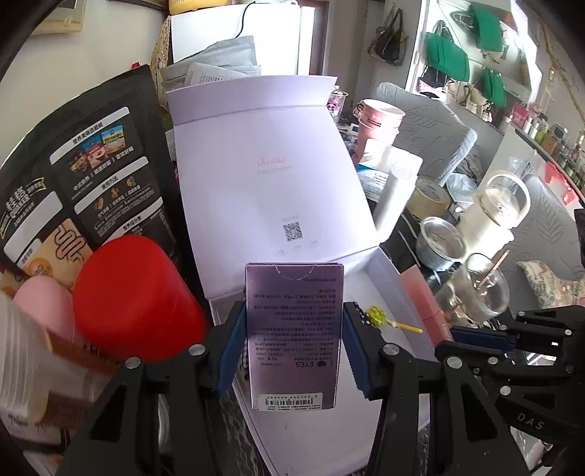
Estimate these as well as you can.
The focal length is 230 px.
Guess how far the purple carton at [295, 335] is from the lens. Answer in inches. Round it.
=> 4 inches
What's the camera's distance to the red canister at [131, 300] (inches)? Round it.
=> 5 inches
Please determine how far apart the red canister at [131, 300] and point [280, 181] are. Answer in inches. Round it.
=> 8 inches
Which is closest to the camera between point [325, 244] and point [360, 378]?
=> point [360, 378]
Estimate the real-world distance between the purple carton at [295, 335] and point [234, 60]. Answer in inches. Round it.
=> 18 inches
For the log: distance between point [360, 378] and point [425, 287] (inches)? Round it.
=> 4 inches
